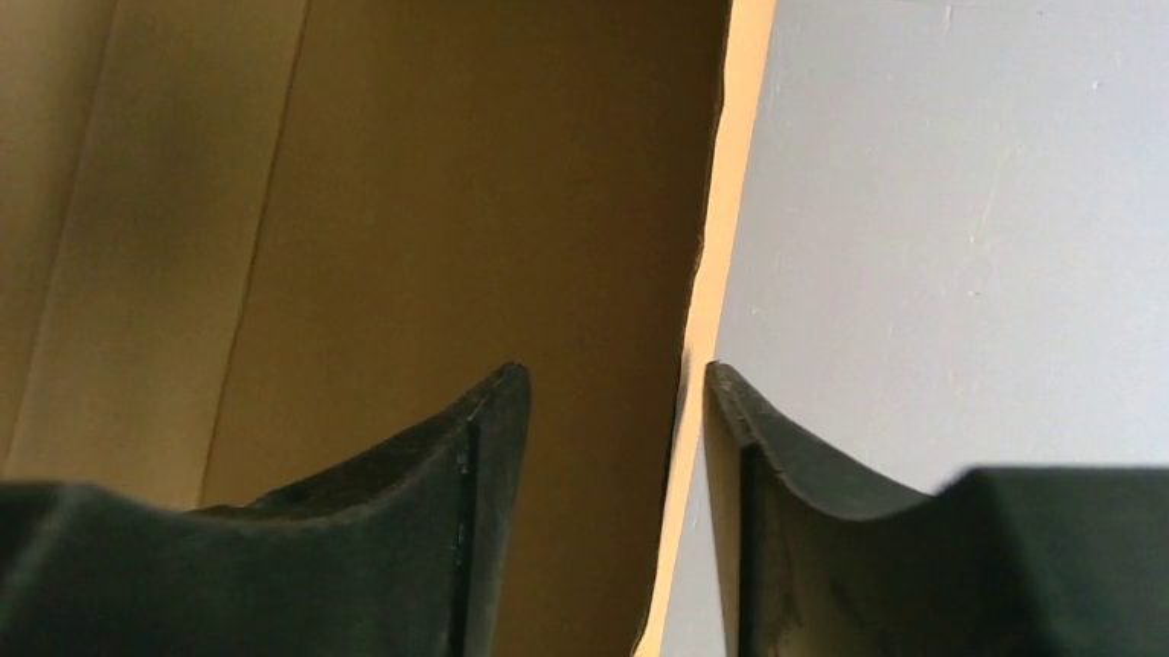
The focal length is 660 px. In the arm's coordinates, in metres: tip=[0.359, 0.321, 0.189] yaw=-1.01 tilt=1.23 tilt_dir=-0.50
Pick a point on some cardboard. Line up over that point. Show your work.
Cardboard: pixel (378, 119)
Spot straight below the gripper: (119, 278)
Offset right in the picture ≈ 0.065 m
Offset up in the picture ≈ 0.043 m
Picture right, in the arm's axes = (cos(yaw), sin(yaw)) = (cos(-1.01), sin(-1.01)) = (0.532, -0.847)
Picture up, in the arm's axes = (-sin(yaw), cos(yaw)) = (0.847, 0.532)
Move = offset right · picture right + offset up · picture up = 0.065 · (0.532, -0.847) + 0.043 · (0.847, 0.532) = (0.071, -0.032) m
New position = tip + move = (0.359, 0.321) + (0.071, -0.032) = (0.430, 0.289) m
Distance to move = √(0.071² + (-0.032)²) = 0.078 m
Lined up already (within 0.02 m)? 0.078 ≥ 0.02, so no
